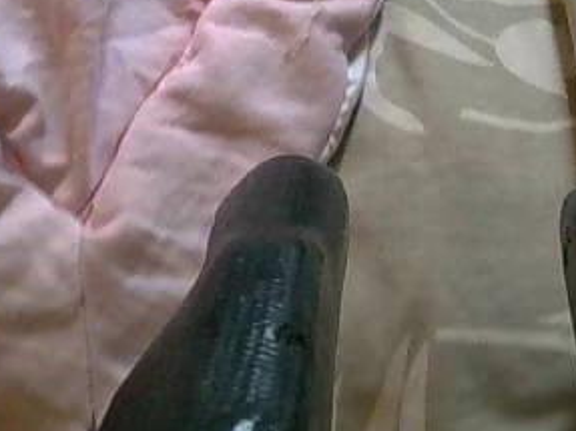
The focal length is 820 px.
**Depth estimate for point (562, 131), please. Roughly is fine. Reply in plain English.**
Depth: 233 mm.

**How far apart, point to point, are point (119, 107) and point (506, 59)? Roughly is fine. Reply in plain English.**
116 mm or so.

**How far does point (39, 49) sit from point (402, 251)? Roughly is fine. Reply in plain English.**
That's roughly 109 mm.

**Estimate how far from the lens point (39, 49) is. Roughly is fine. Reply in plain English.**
About 215 mm.

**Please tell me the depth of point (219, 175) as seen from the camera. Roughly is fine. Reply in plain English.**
About 220 mm.

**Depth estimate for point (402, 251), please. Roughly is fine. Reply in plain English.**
Looks like 226 mm.

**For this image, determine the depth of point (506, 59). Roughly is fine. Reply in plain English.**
Roughly 244 mm.

